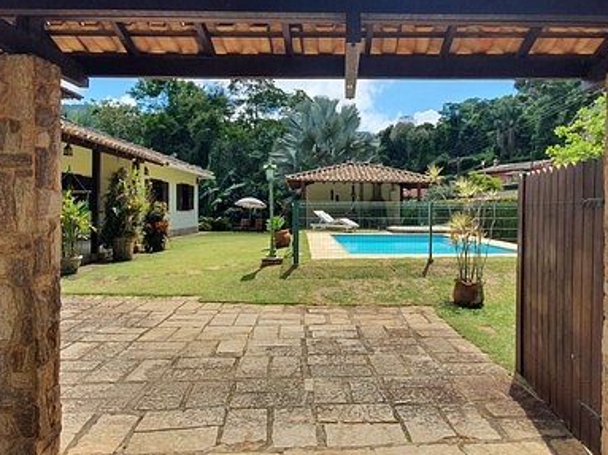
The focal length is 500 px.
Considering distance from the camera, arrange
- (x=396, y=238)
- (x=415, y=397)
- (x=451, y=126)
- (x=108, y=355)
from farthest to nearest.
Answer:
(x=451, y=126) → (x=396, y=238) → (x=108, y=355) → (x=415, y=397)

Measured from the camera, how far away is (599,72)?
10.9ft

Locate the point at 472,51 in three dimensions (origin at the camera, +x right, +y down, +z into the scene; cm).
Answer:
(124, -129, 353)

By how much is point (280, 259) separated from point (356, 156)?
20.7 meters

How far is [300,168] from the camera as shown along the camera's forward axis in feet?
96.9

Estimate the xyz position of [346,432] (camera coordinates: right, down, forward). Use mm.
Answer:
(323, 1475, 3586)

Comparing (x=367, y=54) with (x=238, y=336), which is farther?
(x=238, y=336)

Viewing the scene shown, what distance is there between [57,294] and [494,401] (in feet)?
11.0

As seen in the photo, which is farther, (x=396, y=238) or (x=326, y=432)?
(x=396, y=238)

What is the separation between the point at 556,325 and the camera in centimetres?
378

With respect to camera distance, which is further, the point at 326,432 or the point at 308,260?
the point at 308,260

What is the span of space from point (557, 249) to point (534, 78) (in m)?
1.37

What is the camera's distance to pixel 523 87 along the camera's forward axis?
45.8 metres

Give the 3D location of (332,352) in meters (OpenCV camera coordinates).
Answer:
(0.34, 1.38, 5.48)

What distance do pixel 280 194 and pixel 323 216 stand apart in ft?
25.3

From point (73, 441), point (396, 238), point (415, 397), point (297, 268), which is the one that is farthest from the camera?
point (396, 238)

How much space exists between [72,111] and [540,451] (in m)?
45.3

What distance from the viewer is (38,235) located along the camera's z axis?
2.90m

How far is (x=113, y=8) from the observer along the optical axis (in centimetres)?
253

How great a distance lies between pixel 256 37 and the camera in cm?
333

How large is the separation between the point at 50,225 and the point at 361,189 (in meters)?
23.2

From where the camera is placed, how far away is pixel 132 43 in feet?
11.4

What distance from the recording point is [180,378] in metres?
4.77
